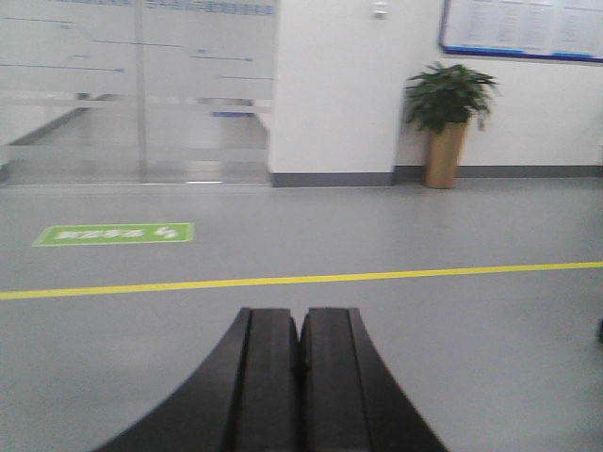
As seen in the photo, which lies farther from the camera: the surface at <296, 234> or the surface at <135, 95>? the surface at <135, 95>
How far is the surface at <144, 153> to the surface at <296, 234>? 4.4 feet
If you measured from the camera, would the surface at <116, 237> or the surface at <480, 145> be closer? the surface at <116, 237>
